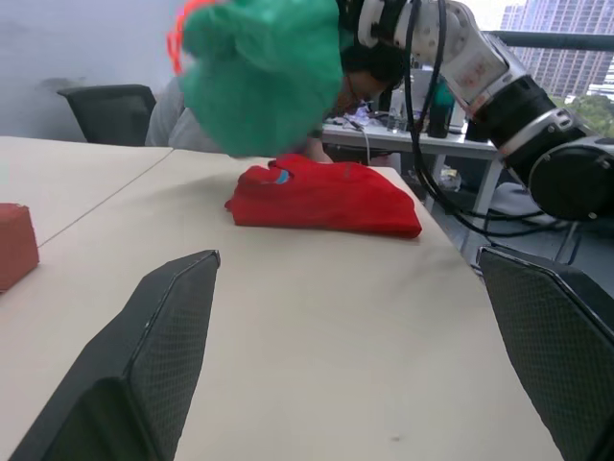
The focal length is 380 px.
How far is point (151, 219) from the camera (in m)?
0.411
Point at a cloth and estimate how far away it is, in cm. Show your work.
Pixel: (371, 206)
Endpoints: (236, 187), (412, 201)
Span in the image = sqrt((412 - 236)^2 + (201 - 187)^2) = 177 px
True span ≈ 21.2 cm
Distance from the camera = focal length * true span / span in the image = 380 * 21.2 / 177 = 45.5 cm
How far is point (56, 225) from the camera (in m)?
0.374
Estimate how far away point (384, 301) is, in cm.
30.3
